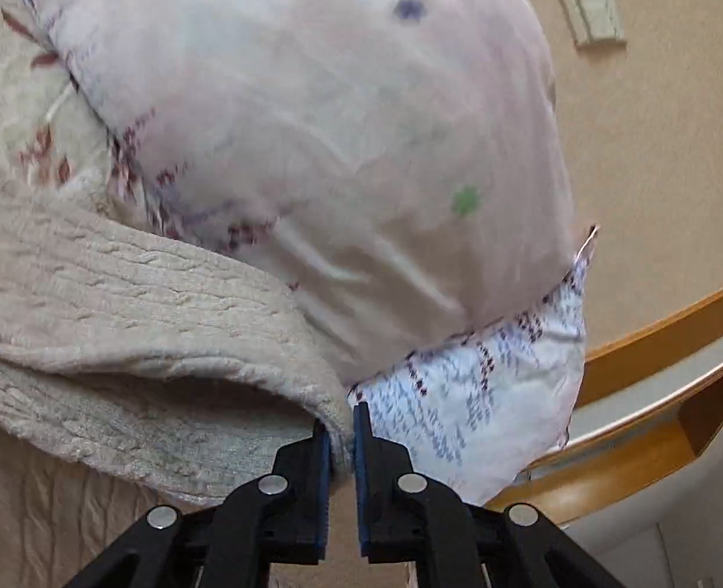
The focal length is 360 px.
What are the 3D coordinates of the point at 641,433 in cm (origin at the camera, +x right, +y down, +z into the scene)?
(147.6, 67.3, 134.3)

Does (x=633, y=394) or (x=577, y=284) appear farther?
(x=633, y=394)

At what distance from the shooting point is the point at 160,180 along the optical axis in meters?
0.199

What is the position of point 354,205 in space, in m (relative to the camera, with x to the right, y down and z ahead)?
(-0.004, -0.054, 0.218)

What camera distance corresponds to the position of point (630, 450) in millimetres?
1321

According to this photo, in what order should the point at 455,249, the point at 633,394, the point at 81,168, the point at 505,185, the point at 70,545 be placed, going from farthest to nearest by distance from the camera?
the point at 633,394 > the point at 455,249 > the point at 505,185 > the point at 81,168 > the point at 70,545

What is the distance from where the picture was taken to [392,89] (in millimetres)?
181

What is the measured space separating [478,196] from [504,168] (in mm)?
30

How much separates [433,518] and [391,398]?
1.064 ft

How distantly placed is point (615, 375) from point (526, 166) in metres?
0.577

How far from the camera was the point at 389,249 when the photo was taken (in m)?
0.247

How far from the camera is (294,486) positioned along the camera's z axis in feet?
0.235

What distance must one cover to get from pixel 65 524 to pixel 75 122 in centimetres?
21.6

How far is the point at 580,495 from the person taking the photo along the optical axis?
4.319 feet

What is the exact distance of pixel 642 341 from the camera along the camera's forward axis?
20.80 inches

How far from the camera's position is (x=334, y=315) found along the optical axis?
0.944 feet

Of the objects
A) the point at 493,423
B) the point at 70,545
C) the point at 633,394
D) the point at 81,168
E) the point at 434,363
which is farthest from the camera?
the point at 633,394

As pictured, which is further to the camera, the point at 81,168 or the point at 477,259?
the point at 477,259

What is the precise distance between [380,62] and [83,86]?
18.7cm

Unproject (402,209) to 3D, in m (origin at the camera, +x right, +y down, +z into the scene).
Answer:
(0.027, -0.055, 0.228)

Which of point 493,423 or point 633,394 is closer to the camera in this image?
point 493,423

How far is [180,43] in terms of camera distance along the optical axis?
140mm

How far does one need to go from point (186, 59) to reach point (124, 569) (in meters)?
0.213
